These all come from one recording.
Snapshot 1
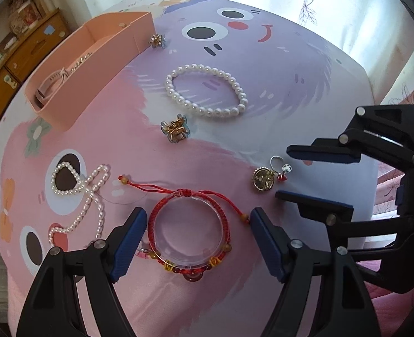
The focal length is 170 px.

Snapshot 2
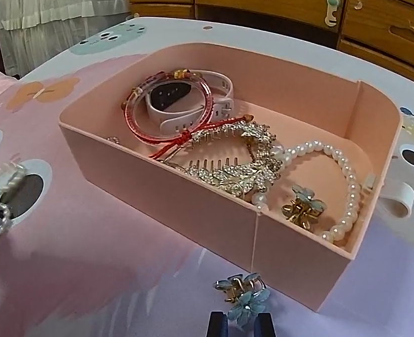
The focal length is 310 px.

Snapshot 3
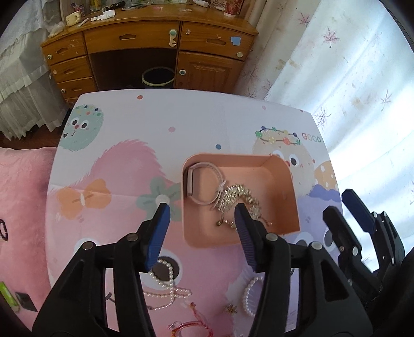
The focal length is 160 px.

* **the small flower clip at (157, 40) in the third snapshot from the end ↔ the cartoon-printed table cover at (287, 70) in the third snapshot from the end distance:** 6.6 inches.
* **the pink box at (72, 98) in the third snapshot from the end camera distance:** 5.0 inches.
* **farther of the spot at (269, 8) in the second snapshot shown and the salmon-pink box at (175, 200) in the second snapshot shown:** The spot at (269, 8) in the second snapshot shown.
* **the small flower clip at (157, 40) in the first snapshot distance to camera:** 6.5 inches.
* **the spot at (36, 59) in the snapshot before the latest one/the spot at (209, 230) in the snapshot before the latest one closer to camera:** The spot at (209, 230) in the snapshot before the latest one.
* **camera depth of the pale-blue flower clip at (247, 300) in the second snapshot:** 4.8 inches.
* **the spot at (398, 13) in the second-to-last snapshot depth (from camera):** 22.4 inches.
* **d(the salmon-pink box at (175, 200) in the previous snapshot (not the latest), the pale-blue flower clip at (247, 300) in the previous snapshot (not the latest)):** 2.1 inches.
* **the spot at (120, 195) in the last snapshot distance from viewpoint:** 8.6 inches.
